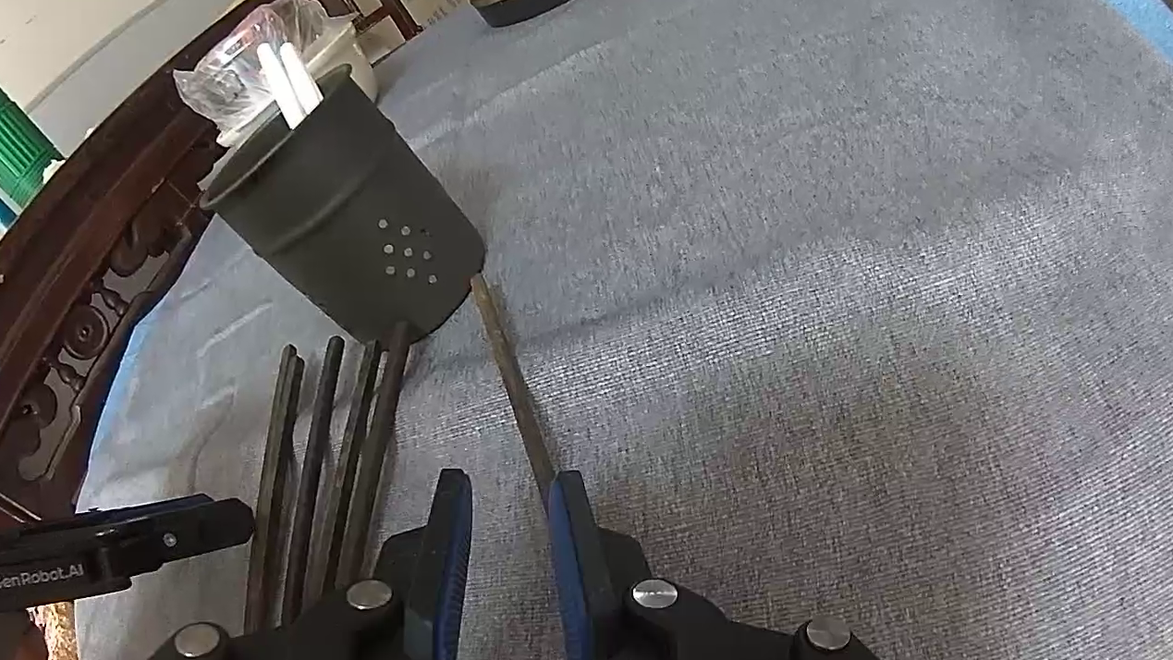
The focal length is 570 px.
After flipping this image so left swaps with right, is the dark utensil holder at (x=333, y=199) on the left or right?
right
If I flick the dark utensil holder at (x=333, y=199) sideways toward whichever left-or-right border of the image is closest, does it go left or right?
left
